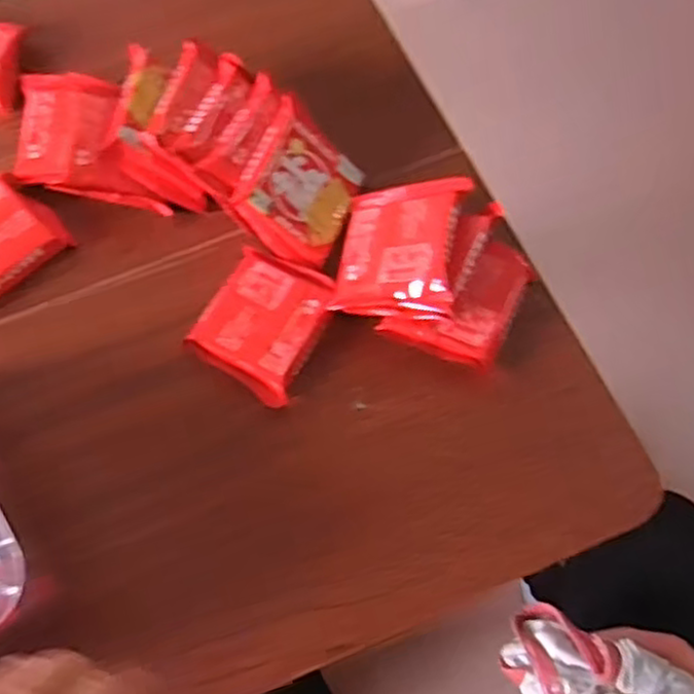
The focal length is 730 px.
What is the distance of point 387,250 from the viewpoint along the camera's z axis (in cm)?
45.9

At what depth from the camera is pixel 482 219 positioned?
463mm

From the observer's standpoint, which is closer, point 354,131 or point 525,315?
point 525,315

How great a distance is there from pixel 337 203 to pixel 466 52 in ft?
3.90

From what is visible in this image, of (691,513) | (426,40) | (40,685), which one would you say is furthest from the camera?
(426,40)

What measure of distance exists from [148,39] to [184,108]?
0.15m

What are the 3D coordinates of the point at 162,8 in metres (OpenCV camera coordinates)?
(-0.148, -0.269, 0.605)

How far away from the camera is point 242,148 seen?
0.48m

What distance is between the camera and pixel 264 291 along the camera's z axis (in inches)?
18.76

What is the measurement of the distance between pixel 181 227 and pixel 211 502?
0.625 ft

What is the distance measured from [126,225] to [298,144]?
0.14 meters

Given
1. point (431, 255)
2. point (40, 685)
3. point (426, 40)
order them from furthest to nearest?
point (426, 40), point (431, 255), point (40, 685)

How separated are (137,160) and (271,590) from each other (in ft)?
0.97

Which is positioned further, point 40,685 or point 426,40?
point 426,40

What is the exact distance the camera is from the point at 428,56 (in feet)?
5.20

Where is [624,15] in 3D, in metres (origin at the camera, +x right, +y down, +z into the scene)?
(0.573, -0.680, 1.614)

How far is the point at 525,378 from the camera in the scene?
1.547 ft

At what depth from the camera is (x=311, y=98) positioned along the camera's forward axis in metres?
0.58

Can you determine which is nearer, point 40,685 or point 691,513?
point 40,685

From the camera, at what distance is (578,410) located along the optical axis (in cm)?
45.7

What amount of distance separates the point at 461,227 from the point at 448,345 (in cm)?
7.4

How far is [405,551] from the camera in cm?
46.8

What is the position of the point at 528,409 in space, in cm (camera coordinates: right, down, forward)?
(11.4, 4.0, 46.4)
